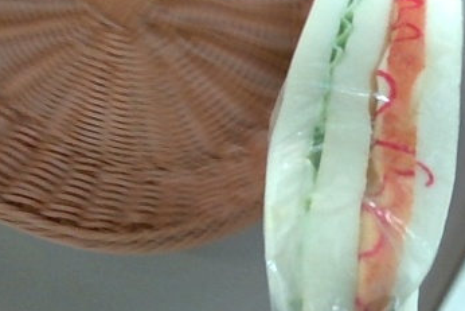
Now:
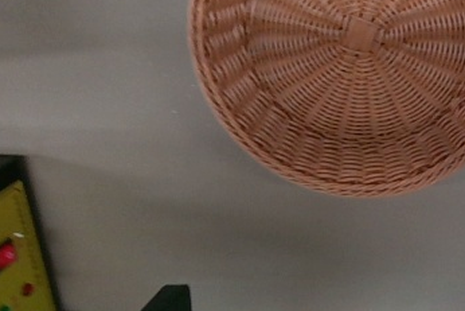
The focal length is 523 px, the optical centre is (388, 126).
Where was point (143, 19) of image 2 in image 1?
out of view
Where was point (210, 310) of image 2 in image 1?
out of view
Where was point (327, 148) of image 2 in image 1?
[16, 141]
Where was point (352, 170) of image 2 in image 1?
[36, 188]
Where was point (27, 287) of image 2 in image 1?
out of view
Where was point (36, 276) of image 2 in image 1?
out of view
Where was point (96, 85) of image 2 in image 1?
out of view
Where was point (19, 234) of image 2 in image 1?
out of view
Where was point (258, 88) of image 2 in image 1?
out of view
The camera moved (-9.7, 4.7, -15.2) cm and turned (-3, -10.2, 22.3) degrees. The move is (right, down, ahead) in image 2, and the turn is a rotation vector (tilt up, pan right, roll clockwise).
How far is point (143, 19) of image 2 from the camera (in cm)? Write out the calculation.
Same point in image 1: out of view, so can't triangulate
Estimated depth ≈ 49.8 cm
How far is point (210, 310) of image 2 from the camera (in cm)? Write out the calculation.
Same point in image 1: out of view, so can't triangulate
Estimated depth ≈ 61.8 cm
